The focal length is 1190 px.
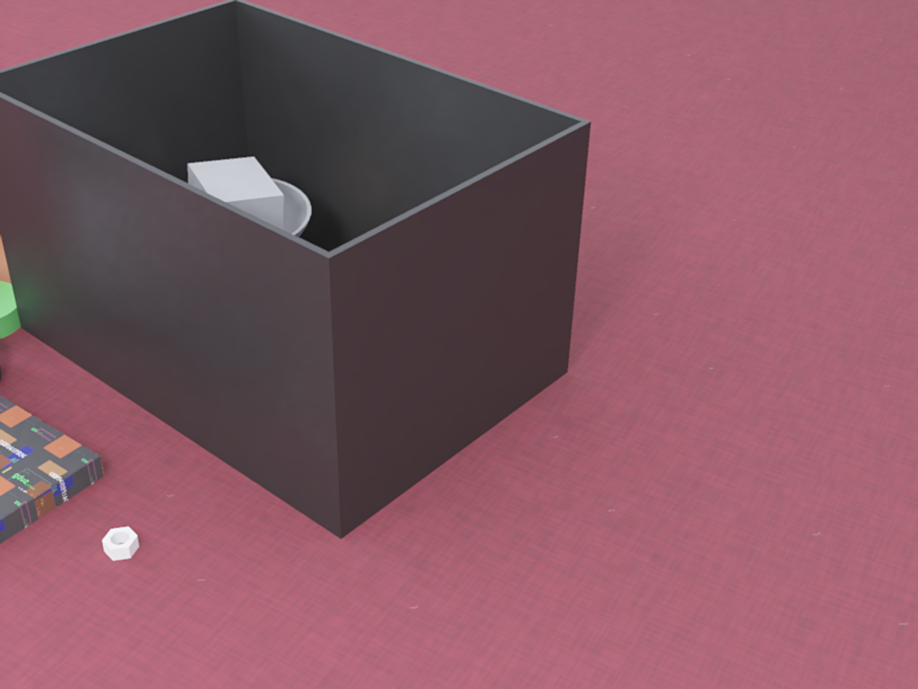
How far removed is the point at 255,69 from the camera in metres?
1.064

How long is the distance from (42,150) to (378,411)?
312mm

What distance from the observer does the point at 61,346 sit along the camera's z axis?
0.970 meters

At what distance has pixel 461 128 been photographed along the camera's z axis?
0.929 meters

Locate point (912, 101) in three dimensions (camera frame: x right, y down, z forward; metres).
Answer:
(0.552, -0.295, 1.454)

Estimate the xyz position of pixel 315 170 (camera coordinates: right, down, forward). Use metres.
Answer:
(-0.129, -0.155, 1.070)

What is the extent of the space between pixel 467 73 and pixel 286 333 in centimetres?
82.9

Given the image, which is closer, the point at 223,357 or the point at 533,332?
the point at 223,357

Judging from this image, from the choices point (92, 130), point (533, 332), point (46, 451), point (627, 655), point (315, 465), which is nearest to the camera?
point (627, 655)

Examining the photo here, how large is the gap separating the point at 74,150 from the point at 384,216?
0.961 ft

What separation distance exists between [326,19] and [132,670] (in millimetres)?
1130

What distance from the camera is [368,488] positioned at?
0.811 m

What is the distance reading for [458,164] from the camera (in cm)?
94.8

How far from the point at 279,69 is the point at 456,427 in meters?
0.380

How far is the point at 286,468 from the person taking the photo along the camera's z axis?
81.6cm

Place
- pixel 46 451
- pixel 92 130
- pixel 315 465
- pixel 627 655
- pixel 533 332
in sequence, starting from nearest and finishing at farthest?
pixel 627 655
pixel 315 465
pixel 46 451
pixel 533 332
pixel 92 130

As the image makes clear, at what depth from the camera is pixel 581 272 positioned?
1.105 metres

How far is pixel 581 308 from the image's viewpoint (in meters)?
1.054

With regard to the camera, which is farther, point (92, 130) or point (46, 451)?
point (92, 130)

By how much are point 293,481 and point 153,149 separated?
14.73 inches

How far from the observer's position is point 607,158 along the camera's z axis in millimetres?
1304

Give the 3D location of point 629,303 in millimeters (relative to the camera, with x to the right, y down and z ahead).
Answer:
(152, -36, 1062)

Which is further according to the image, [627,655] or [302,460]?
[302,460]
